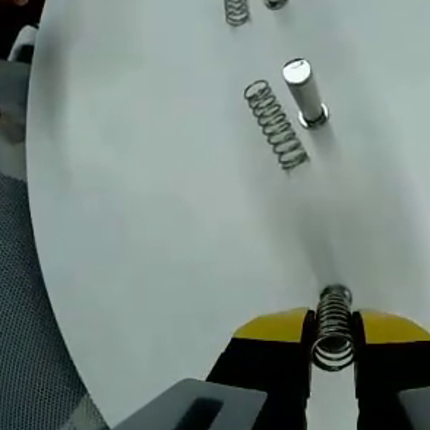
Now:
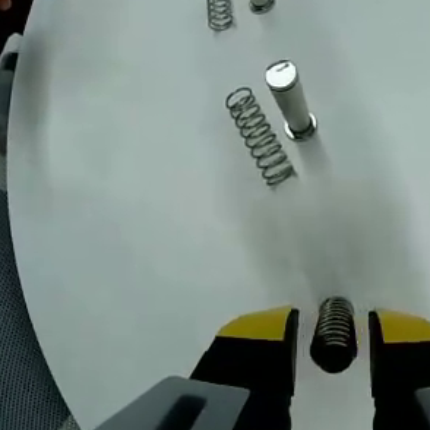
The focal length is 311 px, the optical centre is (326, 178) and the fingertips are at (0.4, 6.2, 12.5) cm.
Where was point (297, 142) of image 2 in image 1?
[310, 130]
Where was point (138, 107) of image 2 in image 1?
[157, 97]
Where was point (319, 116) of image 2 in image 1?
[330, 106]
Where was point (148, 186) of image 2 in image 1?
[168, 172]
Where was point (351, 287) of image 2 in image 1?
[358, 275]
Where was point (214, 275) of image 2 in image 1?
[231, 259]
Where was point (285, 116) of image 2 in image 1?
[300, 106]
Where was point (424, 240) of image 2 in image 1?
[428, 231]
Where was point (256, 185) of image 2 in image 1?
[272, 169]
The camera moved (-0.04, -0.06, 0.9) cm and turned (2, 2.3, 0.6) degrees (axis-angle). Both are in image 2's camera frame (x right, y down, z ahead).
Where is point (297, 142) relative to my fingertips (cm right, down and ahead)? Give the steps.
Match in image 1: (310, 130)
Lens distortion: small
With the camera's turn undone = (310, 130) rotated by (-2, -2.3, -0.6) degrees = (297, 141)
Disparity in y = 141 − 142 = -1 px, too small to triangulate
Estimated depth ≈ 15.6 cm
Right of the camera = (x − centre x) × depth / focal length = (297 − 326) × 15.6 / 311 = -1.5 cm
Down from the camera = (y − centre y) × depth / focal length = (142 − 178) × 15.6 / 311 = -1.8 cm
From the fingertips = (right, down, depth) − fingertips = (-1.5, -1.8, 15.6) − (0.4, 6.2, 12.5) = (-1.9, -8.0, 3.1) cm
Between the fingers? no
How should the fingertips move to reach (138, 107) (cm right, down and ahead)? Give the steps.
Match in image 1: (157, 97)
Lens distortion: too large to triangulate
Estimated depth ≈ 16.5 cm
Right of the camera ≈ -11.8 cm
Down from the camera ≈ -4.4 cm
From the fingertips = (right, down, depth) − fingertips = (-11.8, -4.4, 16.5) − (0.4, 6.2, 12.5) = (-12.2, -10.6, 4.0) cm
Between the fingers? no
